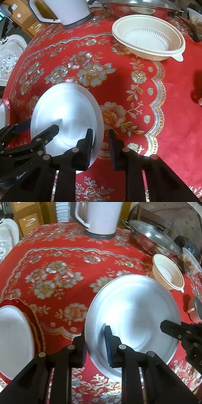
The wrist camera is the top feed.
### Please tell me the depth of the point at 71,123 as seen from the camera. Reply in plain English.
15.2 cm.

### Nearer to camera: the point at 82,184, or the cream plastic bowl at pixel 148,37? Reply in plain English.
the point at 82,184

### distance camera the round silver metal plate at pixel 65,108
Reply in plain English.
That's 15.0 cm.

